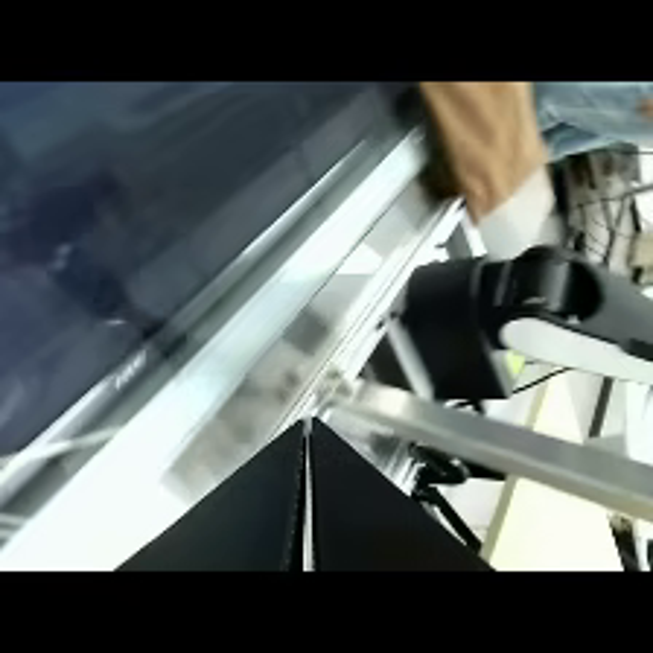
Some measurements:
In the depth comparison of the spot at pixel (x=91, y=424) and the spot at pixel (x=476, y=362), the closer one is the spot at pixel (x=91, y=424).
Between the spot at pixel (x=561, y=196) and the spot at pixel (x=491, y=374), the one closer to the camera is the spot at pixel (x=491, y=374).
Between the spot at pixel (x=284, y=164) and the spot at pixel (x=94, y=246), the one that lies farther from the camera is the spot at pixel (x=284, y=164).
